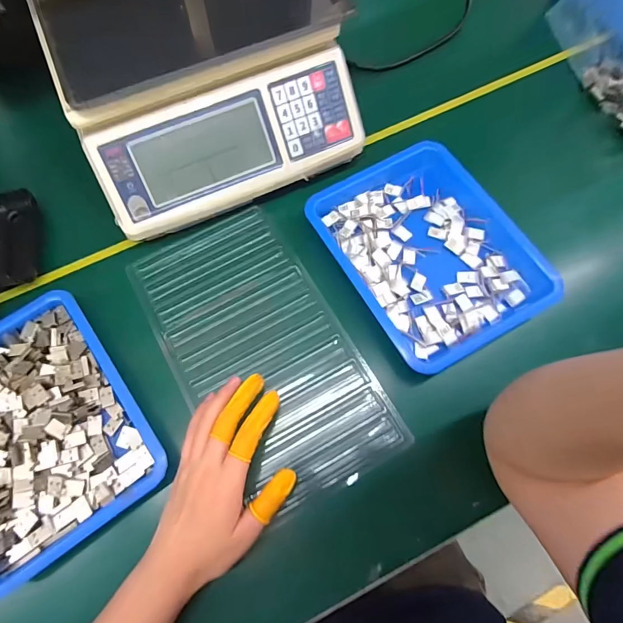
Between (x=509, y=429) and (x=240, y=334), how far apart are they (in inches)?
9.57

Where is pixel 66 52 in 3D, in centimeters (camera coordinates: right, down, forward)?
(-30.5, -32.1, 45.6)

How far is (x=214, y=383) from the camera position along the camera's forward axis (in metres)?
0.355

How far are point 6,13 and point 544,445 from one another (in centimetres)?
69.4

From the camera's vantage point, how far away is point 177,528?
268mm

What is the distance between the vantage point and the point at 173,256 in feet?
1.298

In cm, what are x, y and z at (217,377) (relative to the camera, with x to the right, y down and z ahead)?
(-9.3, 6.5, 35.8)

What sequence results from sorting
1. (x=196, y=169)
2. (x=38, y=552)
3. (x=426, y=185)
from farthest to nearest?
(x=426, y=185) > (x=196, y=169) > (x=38, y=552)

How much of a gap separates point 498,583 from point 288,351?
417mm

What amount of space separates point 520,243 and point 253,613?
16.28 inches

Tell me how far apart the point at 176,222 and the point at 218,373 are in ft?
0.541

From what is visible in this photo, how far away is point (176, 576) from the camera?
0.849 ft

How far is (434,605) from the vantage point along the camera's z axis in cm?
43.4

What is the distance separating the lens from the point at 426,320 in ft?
1.241

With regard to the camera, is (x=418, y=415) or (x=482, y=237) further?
(x=482, y=237)

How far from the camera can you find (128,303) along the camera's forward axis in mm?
375

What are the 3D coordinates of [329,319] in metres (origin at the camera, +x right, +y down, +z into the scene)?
(0.016, 0.009, 0.376)

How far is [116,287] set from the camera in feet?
1.250

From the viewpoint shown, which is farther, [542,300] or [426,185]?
[426,185]

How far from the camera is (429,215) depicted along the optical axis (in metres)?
0.423

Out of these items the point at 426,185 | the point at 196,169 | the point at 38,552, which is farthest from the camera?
the point at 426,185

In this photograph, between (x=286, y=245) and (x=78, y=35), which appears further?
(x=78, y=35)

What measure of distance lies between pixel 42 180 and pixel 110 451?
1.412 ft
